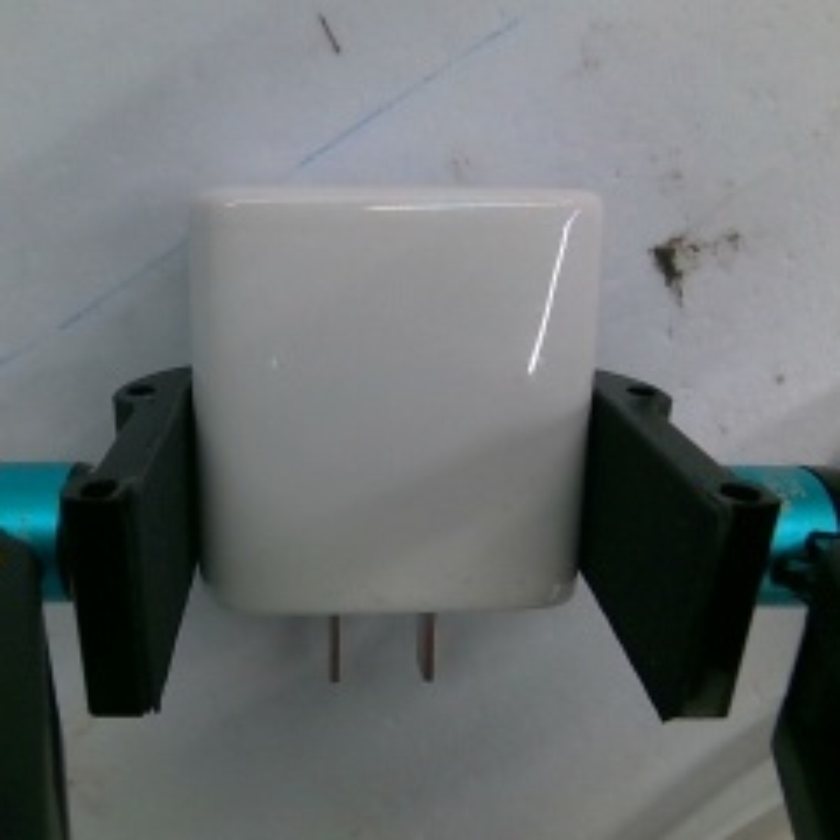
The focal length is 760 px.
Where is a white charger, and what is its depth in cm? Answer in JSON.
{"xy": [393, 306], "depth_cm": 8.2}
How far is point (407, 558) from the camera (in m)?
0.09
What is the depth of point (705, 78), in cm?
10.4
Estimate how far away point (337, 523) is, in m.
0.09
